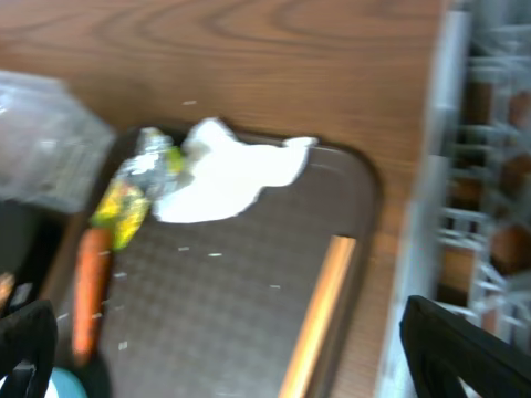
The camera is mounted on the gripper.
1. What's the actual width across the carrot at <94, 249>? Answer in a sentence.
The breadth of the carrot at <94, 249> is about 2.7 cm.
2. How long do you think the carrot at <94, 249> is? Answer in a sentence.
The span of the carrot at <94, 249> along its longest direction is 13.4 cm.
